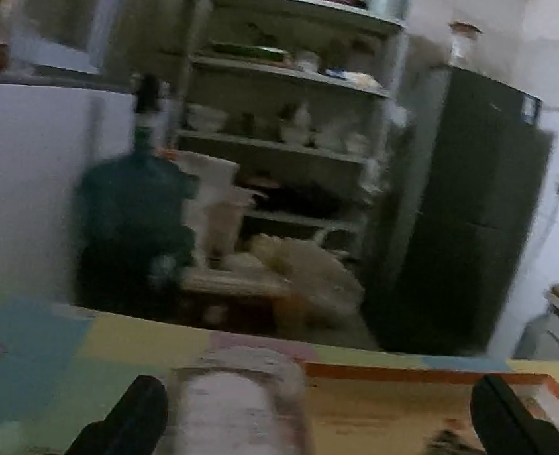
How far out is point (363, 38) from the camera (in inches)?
80.81

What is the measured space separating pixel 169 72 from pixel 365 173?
108.8 cm

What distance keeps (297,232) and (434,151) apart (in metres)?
0.789

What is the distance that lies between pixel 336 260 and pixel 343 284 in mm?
94

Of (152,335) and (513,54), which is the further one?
(513,54)

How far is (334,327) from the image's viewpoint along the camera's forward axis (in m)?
1.098

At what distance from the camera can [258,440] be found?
215 millimetres

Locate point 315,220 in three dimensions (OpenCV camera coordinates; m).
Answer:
(0.179, -0.035, 2.029)

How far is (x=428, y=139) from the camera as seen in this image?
179.9cm

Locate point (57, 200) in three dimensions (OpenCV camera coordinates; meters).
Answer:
(-0.477, -0.066, 0.778)

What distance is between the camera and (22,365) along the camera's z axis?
12.24 inches

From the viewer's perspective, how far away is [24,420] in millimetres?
248

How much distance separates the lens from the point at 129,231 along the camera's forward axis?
933 mm

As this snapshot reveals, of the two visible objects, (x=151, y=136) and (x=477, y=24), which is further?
(x=477, y=24)

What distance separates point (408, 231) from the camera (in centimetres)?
187.1

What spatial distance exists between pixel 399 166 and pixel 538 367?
1777 mm

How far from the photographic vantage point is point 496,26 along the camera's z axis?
6.908ft

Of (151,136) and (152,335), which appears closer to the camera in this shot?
(152,335)

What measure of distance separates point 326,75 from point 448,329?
4.947 ft

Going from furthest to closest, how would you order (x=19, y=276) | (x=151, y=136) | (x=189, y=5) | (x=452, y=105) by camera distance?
(x=189, y=5) > (x=452, y=105) > (x=151, y=136) > (x=19, y=276)

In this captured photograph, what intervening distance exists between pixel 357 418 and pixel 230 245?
3.902ft

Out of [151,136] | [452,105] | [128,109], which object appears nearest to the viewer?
[151,136]

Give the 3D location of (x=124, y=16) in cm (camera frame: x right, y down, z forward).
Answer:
(-52.9, -70.5, 115.7)
